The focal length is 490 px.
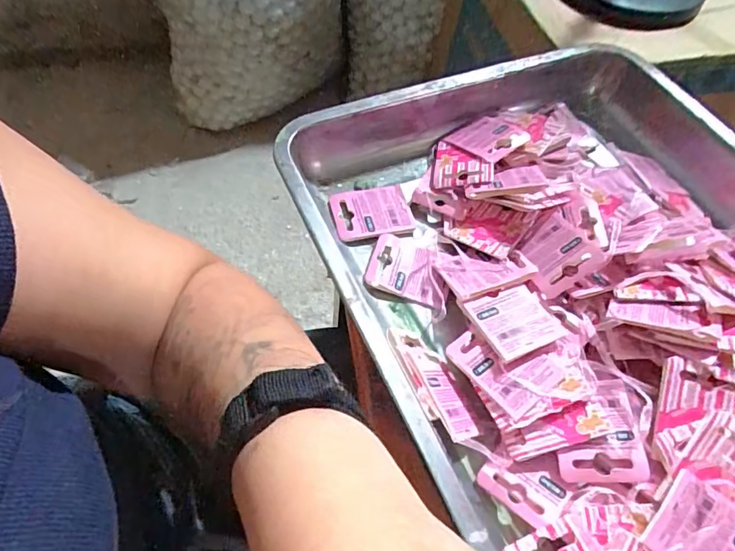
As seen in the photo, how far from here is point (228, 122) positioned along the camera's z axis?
1371mm

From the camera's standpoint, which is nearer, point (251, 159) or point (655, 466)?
point (655, 466)

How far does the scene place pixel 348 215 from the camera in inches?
14.63

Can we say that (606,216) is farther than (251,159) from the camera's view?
No

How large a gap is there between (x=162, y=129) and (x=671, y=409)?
1.539 m

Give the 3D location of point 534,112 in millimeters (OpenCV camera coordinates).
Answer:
(146, -143, 431)

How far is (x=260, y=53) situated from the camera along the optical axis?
1.189m

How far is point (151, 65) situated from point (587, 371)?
1.432 meters

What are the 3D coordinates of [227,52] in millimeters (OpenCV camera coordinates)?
(-331, -528, 1150)

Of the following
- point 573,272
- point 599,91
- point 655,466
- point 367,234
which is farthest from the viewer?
point 599,91

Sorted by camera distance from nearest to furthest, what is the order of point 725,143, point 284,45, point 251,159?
point 725,143 → point 284,45 → point 251,159

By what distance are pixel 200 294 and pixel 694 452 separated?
0.276 meters

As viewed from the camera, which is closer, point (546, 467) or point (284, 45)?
point (546, 467)

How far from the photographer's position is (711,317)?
0.965 feet

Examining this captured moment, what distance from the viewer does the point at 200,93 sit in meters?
1.310

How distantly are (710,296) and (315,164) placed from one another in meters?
0.273

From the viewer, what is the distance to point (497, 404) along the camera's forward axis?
0.288 m

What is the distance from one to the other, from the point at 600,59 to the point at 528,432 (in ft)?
1.082

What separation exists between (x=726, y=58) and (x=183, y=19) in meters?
1.109

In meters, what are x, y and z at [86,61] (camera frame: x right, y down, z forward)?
(-0.841, -0.640, 1.441)

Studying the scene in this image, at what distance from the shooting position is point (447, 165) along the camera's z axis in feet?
1.270

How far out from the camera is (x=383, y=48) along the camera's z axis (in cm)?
142.9

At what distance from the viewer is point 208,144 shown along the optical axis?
4.751 feet
